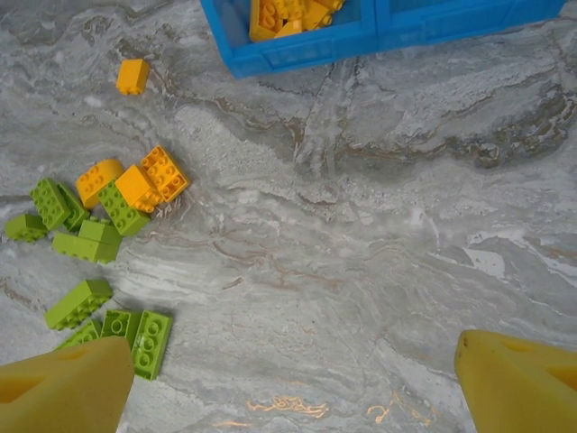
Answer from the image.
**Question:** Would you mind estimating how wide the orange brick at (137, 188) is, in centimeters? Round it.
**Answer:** 4 centimeters

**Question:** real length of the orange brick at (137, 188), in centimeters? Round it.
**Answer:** 5 centimeters

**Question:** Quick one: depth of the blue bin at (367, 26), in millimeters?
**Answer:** 315 millimeters

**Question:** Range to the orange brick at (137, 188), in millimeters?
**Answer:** 379 millimeters

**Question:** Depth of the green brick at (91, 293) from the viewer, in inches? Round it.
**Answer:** 14 inches

